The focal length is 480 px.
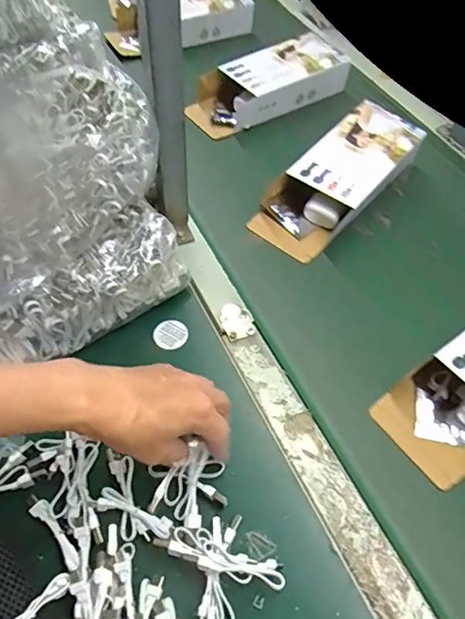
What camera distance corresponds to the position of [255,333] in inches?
19.71

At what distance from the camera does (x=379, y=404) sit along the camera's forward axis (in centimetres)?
45.8

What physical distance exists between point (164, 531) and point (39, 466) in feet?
0.40

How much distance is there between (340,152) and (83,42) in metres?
0.32

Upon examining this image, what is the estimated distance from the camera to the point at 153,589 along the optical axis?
349 millimetres

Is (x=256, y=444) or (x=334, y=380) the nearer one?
(x=256, y=444)

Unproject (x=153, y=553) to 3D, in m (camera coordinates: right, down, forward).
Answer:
(-0.062, 0.190, 0.371)

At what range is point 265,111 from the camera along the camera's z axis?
694 mm

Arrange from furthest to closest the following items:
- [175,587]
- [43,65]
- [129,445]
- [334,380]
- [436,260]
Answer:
[334,380]
[436,260]
[43,65]
[175,587]
[129,445]

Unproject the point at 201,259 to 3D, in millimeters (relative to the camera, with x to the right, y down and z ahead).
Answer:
(-35, -58, 549)

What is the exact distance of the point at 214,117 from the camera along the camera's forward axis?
0.71 metres

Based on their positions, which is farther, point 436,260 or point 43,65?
point 436,260

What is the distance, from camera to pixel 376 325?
63.4 centimetres

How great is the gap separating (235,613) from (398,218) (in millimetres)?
470

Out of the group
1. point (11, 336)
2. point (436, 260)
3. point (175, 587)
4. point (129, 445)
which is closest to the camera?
point (129, 445)

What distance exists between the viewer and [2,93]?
45.4 centimetres

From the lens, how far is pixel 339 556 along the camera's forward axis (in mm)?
376

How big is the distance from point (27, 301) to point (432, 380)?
386mm

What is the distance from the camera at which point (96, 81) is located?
1.469 ft

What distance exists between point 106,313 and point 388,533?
317 mm

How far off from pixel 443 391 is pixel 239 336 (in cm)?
20.7

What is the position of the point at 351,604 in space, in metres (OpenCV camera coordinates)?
(0.088, 0.220, 0.354)

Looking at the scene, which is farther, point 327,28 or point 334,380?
point 327,28
